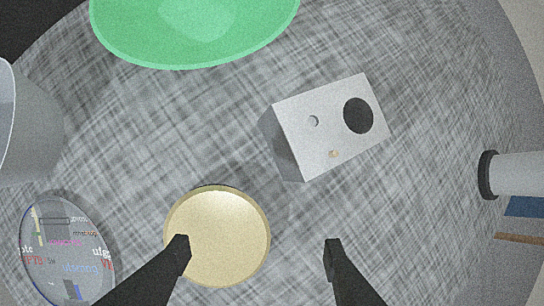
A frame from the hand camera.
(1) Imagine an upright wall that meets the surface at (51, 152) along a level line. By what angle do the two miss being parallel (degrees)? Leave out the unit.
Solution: 6
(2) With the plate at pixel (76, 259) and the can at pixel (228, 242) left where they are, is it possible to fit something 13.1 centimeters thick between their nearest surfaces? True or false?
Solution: False
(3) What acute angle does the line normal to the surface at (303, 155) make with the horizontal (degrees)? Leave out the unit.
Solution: 90
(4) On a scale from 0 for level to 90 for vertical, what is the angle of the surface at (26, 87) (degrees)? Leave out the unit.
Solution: 84
